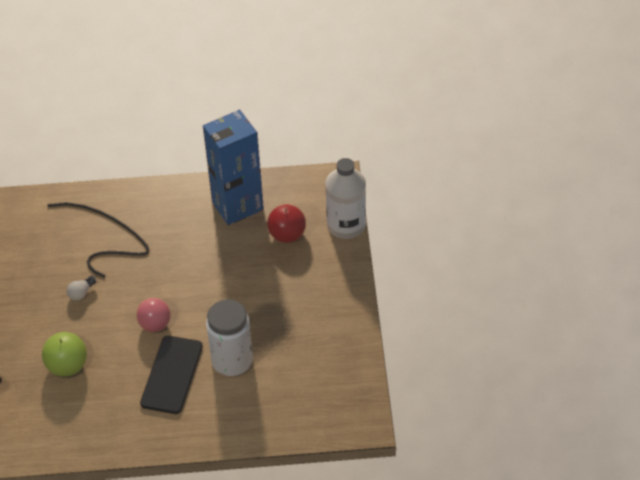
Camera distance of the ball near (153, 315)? Roughly 2.38 m
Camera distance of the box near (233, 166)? Roughly 2.46 m
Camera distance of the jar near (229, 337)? Roughly 2.28 m
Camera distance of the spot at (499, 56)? Roughly 3.78 m
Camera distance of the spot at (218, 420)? Roughly 2.31 m
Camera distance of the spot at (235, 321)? Roughly 2.28 m
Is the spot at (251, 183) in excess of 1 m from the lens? Yes
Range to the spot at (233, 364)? Roughly 2.33 m
